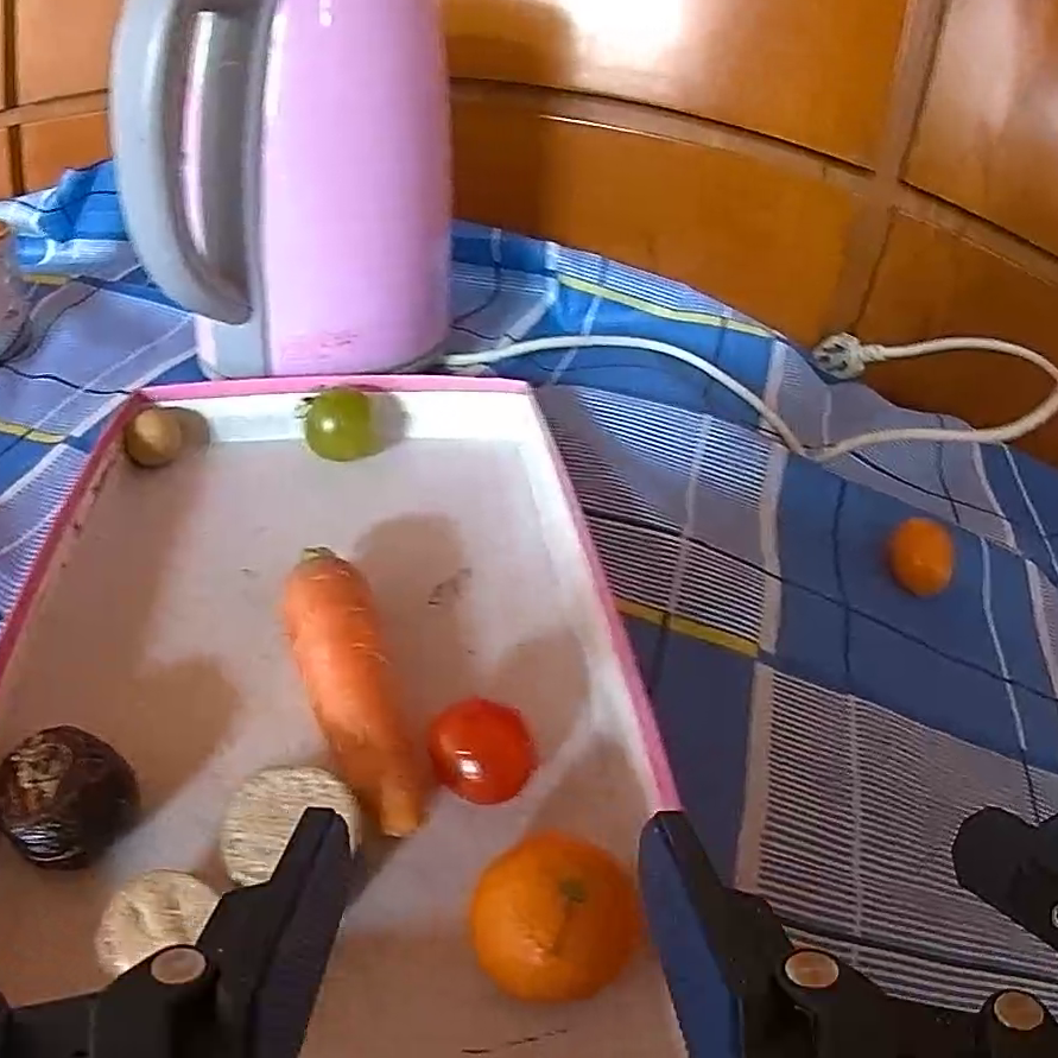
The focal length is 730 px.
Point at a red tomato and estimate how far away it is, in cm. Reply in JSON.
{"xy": [481, 749], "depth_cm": 18.8}
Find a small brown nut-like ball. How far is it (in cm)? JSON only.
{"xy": [150, 435], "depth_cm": 28.1}
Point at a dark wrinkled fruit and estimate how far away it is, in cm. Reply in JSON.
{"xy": [63, 794], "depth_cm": 15.9}
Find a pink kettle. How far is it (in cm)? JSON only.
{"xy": [285, 152], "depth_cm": 25.3}
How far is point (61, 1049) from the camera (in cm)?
6.1
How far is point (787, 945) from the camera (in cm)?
8.0
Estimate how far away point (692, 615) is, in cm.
26.9
